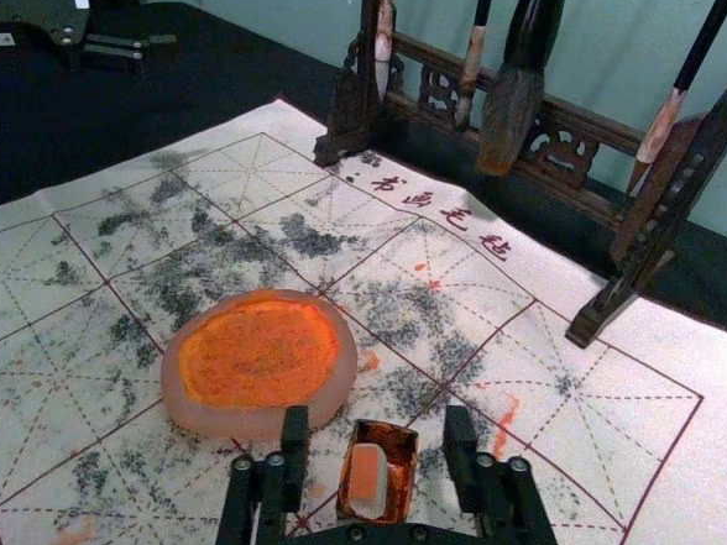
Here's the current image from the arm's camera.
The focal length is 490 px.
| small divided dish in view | no |
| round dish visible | yes |
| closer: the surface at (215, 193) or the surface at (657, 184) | the surface at (657, 184) |
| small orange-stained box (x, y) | (397, 446) |
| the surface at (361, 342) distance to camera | 29 centimeters |
